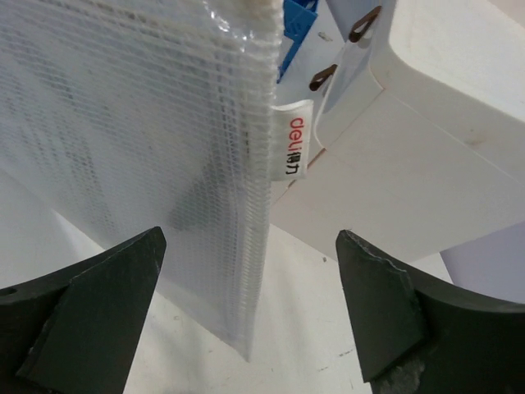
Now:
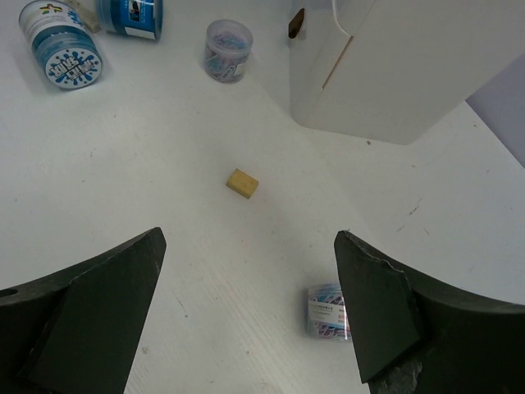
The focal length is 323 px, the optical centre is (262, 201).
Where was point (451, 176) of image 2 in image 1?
hidden
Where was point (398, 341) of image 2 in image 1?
on the gripper
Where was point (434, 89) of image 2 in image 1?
[400, 232]
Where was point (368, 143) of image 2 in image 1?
[324, 260]
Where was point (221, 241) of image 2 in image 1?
hidden
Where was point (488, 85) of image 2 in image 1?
[466, 246]
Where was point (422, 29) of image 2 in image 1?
[396, 169]
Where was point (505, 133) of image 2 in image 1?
hidden
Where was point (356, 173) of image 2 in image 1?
[299, 287]
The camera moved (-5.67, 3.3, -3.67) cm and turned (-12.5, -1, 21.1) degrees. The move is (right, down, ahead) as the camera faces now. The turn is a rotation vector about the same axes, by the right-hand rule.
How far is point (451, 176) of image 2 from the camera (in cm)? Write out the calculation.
Same point in image 1: hidden, so can't triangulate
Depth ≈ 46.7 cm
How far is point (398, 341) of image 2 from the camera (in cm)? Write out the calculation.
Same point in image 1: it moves with the camera, so can't triangulate
Depth ≈ 8.3 cm
